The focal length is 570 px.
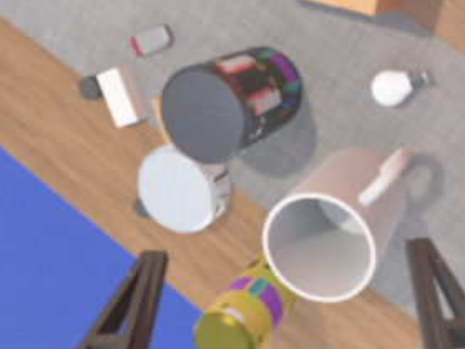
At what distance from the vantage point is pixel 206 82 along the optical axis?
404mm

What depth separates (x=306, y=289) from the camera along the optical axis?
42.3cm

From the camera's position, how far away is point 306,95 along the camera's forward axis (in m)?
0.491

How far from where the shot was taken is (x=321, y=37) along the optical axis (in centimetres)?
46.7

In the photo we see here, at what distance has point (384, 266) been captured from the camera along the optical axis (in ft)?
1.671

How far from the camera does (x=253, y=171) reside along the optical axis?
0.541 m

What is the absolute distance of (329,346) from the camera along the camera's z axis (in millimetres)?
566

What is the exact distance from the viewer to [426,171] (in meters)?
0.463

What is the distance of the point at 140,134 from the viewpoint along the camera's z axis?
58.6cm
